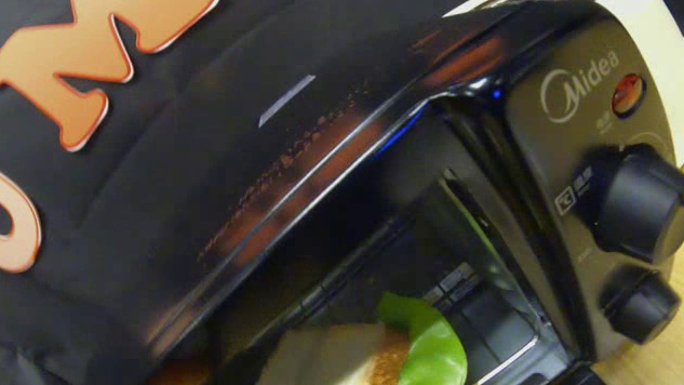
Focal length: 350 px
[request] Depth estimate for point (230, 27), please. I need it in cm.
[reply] 44.2 cm
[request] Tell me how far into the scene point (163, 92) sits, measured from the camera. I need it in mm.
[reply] 457 mm
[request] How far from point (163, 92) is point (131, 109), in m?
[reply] 0.058 m
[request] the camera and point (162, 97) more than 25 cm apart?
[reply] yep
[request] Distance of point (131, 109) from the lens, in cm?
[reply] 45.3 cm
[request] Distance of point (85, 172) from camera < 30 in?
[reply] yep
